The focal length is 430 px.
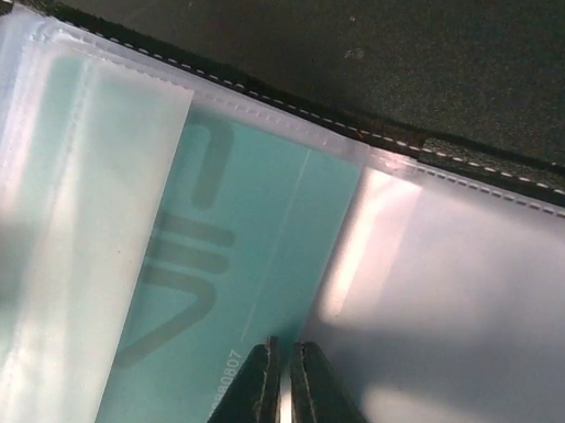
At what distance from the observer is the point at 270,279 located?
8.9 centimetres

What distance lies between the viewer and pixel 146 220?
0.084 metres

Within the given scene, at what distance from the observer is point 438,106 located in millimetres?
89

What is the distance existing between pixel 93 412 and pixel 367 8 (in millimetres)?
106

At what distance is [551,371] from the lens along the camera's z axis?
0.241ft

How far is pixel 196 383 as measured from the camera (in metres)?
0.090

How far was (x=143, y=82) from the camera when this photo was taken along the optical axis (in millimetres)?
77

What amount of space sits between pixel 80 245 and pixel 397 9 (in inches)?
3.25

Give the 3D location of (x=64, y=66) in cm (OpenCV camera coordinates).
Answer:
(-3.8, -2.6, 7.5)

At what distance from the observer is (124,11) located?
0.137m

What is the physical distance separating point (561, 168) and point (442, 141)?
21 mm

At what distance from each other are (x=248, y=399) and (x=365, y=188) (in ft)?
0.153

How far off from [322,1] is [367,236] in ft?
0.189

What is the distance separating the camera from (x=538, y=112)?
80mm

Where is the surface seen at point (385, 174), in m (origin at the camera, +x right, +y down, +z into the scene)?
(0.021, -0.008, 0.089)

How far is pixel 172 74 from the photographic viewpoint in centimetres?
7.8

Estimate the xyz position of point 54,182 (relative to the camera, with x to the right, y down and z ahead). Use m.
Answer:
(-0.043, -0.005, 0.079)

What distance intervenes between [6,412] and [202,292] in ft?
0.152
